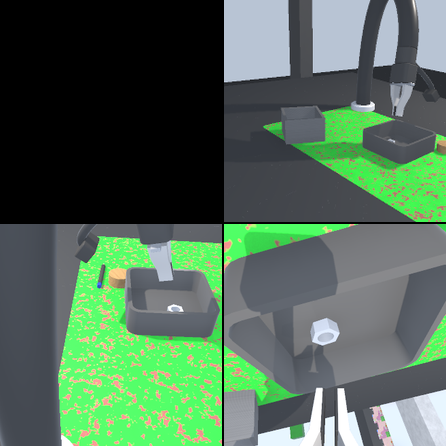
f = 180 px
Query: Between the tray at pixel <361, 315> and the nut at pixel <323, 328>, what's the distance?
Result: 1.7 in
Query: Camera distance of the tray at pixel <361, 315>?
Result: 7.3 in
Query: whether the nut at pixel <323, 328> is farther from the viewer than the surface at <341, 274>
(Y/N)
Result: Y
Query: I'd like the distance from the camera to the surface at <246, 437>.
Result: 9.5 in
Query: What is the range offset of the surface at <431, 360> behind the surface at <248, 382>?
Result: 4.1 in
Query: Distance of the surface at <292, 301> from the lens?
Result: 3.5 in
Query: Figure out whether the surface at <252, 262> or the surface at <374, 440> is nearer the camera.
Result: the surface at <252, 262>
